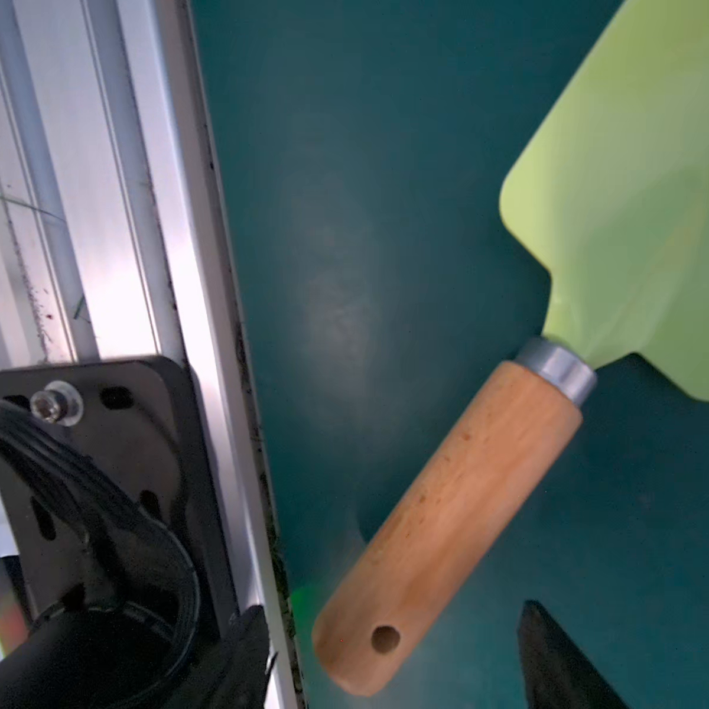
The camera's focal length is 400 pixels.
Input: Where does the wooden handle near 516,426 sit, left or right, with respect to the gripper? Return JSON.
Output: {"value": "right"}
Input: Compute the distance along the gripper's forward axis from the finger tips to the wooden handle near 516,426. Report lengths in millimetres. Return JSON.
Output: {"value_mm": 9}
